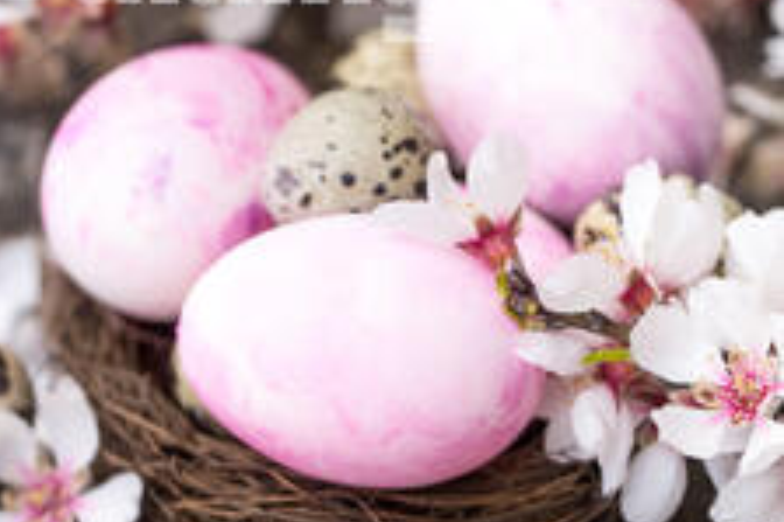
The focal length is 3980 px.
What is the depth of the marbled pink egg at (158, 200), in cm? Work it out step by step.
Opposite edges: (278, 62), (67, 276)
True span ≈ 5.1 cm
Span in the image = √((278 - 67)² + (276 - 62)²) = 301 px
Depth = focal length · true span / span in the image = 3980 · 5.1 / 301 = 67.4 cm
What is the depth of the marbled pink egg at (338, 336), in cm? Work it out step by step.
Opposite edges: (178, 371), (538, 371)
True span ≈ 5.8 cm
Span in the image = 538 - 178 = 360 px
Depth = focal length · true span / span in the image = 3980 · 5.8 / 360 = 64.1 cm
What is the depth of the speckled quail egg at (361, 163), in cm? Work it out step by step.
Opposite edges: (270, 148), (438, 148)
True span ≈ 2.8 cm
Span in the image = 438 - 270 = 168 px
Depth = focal length · true span / span in the image = 3980 · 2.8 / 168 = 66.3 cm
